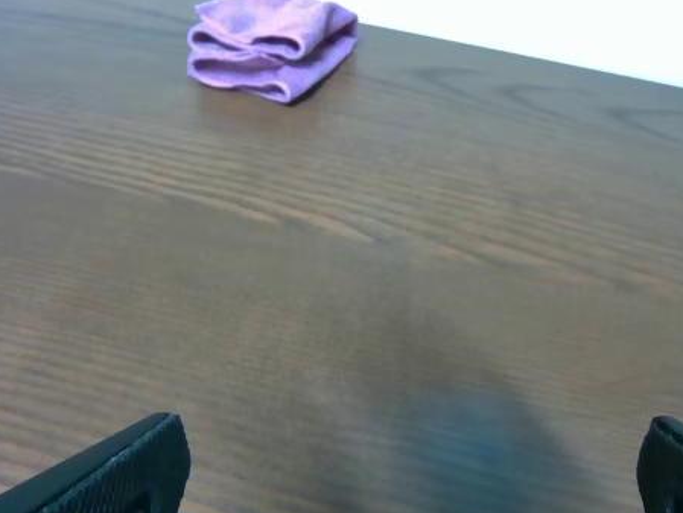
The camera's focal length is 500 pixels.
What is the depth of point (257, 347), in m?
0.257
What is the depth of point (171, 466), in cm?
9.0
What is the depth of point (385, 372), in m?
0.258
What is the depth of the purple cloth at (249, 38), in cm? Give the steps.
Real size ≈ 13.2 cm
Edges: (193, 26), (343, 60)
Size in pixels = √((343 - 193)² + (60 - 26)²) = 154 px
Depth = focal length · real size / size in pixels = 500 · 13.2 / 154 = 42.9 cm
